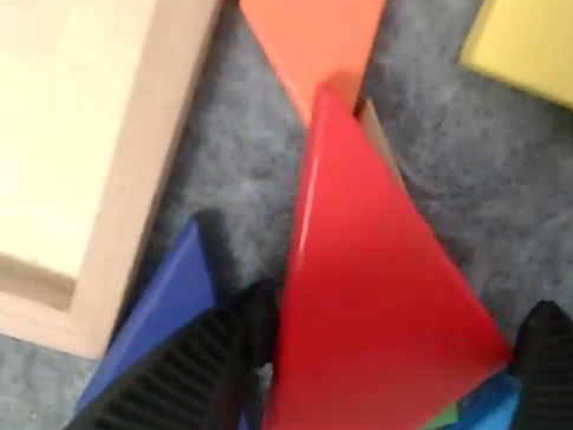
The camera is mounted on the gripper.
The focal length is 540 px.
Relative to the camera, the red triangle @ <360, 286> sits at a depth of 10.5 centimeters.
In camera coordinates, the spot at pixel <414, 151> has a depth of 11.7 centimeters.
Going straight from the red triangle @ <360, 286> to the spot at pixel <171, 271> covers 4.1 centimeters.
Seen from the camera, the spot at pixel <336, 334> lies at a depth of 10.8 centimeters.
The spot at pixel <110, 70> lies at roughly 11.3 centimeters from the camera.
The spot at pixel <171, 271> has a depth from the camera of 11.7 centimeters.
